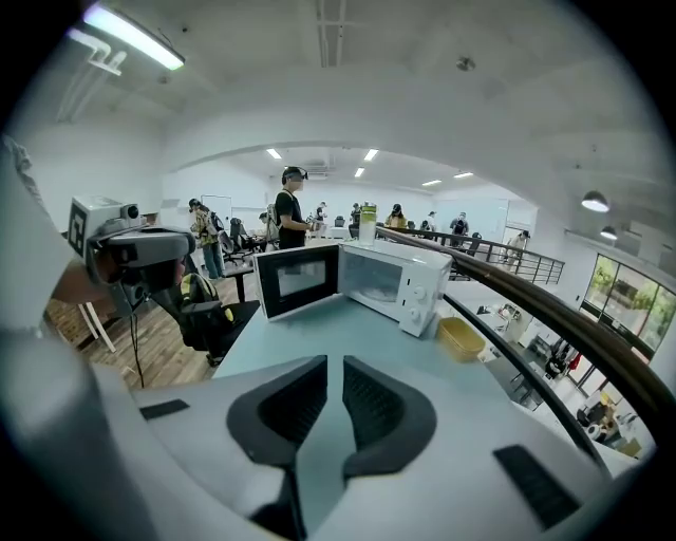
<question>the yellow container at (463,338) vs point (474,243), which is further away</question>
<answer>point (474,243)</answer>
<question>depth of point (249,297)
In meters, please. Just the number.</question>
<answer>2.195</answer>
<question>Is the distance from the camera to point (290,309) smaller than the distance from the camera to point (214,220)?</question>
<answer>yes</answer>
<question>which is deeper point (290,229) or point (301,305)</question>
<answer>point (290,229)</answer>
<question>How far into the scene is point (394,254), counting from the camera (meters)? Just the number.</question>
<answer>0.539</answer>
